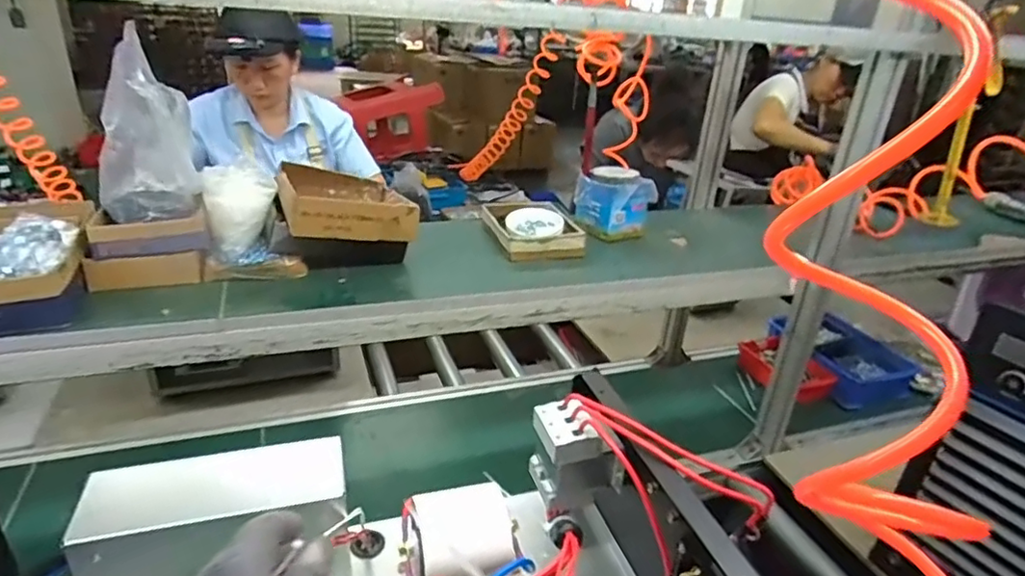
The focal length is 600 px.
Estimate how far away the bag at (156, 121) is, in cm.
80.7
